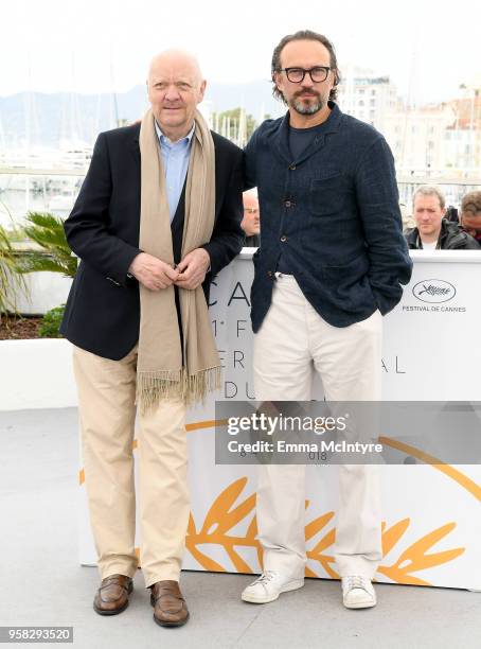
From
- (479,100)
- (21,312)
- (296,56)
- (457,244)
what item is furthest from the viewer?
(479,100)

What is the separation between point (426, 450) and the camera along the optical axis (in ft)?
11.1

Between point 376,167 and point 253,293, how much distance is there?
0.61 meters

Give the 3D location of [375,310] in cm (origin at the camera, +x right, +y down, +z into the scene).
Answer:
(45, -5, 312)

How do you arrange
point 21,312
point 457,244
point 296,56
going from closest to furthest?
point 296,56 < point 457,244 < point 21,312

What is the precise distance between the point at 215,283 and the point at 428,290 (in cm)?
77

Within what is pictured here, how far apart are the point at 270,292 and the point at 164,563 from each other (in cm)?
99

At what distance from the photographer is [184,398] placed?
323 cm

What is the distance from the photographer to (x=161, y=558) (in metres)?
3.19

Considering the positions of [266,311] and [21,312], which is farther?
[21,312]

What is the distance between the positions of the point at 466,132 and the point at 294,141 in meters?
12.1

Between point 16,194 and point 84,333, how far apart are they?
6394mm

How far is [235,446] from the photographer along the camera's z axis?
138 inches

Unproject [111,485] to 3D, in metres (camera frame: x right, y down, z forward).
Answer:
(-0.45, 0.57, 3.30)

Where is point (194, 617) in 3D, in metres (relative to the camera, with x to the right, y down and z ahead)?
(-0.16, 0.99, 3.17)

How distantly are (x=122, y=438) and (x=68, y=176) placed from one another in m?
6.65

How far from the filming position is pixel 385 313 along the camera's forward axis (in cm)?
316

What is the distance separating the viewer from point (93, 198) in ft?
10.2

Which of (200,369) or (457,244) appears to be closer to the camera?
(200,369)

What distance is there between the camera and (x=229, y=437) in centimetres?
348

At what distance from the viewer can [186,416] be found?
3.48 metres

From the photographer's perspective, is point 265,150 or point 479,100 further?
point 479,100

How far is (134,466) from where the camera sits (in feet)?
11.4
